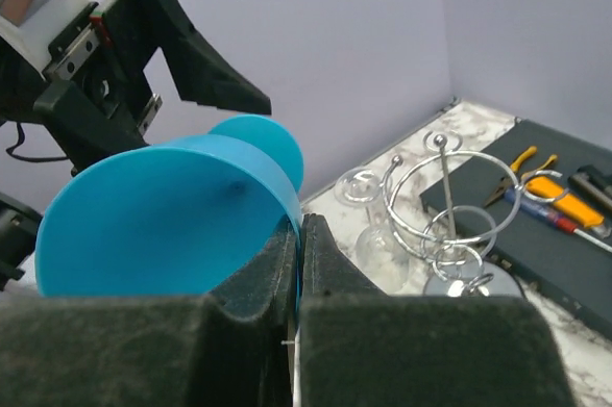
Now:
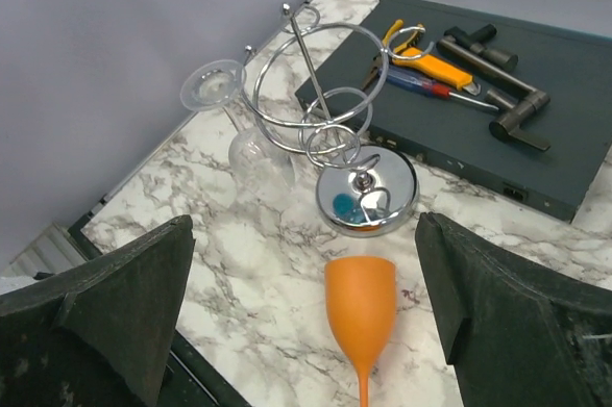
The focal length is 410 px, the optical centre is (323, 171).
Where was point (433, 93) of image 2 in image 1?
[558, 225]
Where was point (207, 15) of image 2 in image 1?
[356, 110]
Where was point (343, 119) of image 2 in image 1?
[471, 242]
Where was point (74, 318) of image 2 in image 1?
on the gripper
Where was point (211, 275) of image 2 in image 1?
hidden
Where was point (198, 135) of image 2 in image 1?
[323, 212]
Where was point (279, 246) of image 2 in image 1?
hidden
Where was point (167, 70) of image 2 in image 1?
[311, 150]
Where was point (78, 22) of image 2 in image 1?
hidden
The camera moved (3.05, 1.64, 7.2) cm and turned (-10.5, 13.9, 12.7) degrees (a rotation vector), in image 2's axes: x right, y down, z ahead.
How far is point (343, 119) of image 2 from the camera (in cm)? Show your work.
In image 1: (471, 242)
Lens distortion: small
Without the rotation = (471, 242) rotated by (10.5, -13.9, -12.7) degrees = (368, 143)
Parallax in x = 368 - 343 = 25 px
Pixels from centre = 368 - 323 = 45 px
Depth = (focal length · move right - pixels from centre · move ahead) / parallax = (410 · 3.05 - 45 · 7.2) / 25 = (1250.5 - 324) / 25 = 926.5 / 25 = 37.1 cm
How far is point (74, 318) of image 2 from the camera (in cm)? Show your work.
In image 1: it moves with the camera, so can't triangulate
Depth ≈ 8.0 cm
